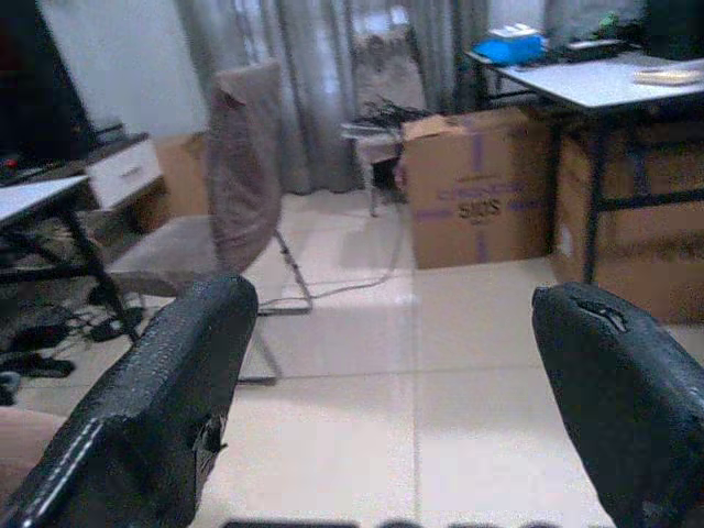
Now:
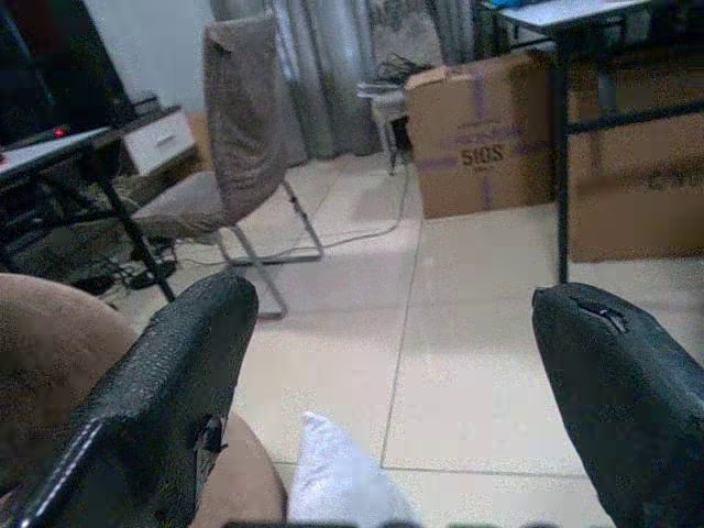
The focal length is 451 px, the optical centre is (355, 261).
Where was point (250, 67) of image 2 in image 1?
[257, 118]
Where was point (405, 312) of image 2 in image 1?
[412, 379]
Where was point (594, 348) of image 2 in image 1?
on the gripper
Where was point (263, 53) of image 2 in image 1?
[270, 103]
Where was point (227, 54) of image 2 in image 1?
[238, 106]
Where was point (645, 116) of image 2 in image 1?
[676, 197]
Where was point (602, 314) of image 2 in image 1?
on the gripper
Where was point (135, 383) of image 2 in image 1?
on the gripper
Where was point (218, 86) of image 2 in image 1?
[223, 138]
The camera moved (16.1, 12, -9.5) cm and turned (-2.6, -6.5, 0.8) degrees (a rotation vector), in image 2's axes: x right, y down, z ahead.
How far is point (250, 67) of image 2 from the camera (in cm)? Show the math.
Same point in image 1: (257, 118)
Lens distortion: small
Corrected for the turn = (257, 118) rotated by (2.6, 6.5, -0.8) degrees = (306, 99)
Shift in x = 306 - 250 = 56 px
Pixels from centre = 306 - 355 = -49 px
Depth = (focal length * move right - pixels from centre * move ahead) / shift = (451 * 16.1 - (-49) * (-9.5)) / 56 = (7261.1 - 465.5) / 56 = 6795.6 / 56 = 121.4 cm
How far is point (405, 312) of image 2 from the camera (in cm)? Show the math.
Same point in image 1: (412, 379)
Lens distortion: small
Corrected for the turn = (412, 379) rotated by (2.6, 6.5, -0.8) degrees = (466, 358)
Shift in x = 466 - 405 = 61 px
Pixels from centre = 466 - 355 = 111 px
Depth = (focal length * move right - pixels from centre * move ahead) / shift = (451 * 16.1 - 111 * (-9.5)) / 61 = (7261.1 - (-1054.5)) / 61 = 8315.6 / 61 = 136.3 cm
